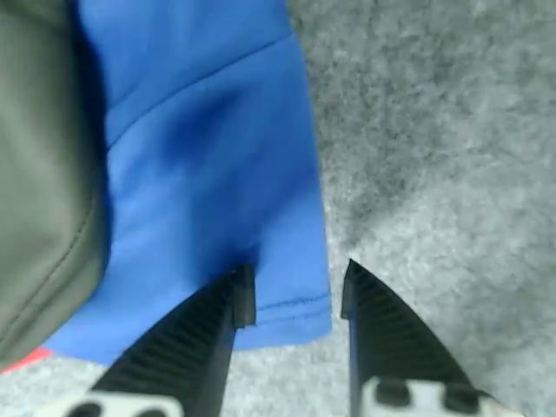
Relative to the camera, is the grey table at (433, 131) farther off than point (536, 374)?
no
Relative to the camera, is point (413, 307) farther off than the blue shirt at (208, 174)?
yes
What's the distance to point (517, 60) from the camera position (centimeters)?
11.0 cm
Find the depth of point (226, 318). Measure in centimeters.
10.7 cm
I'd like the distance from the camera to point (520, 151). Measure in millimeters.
123 mm
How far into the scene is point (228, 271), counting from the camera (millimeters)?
131 mm
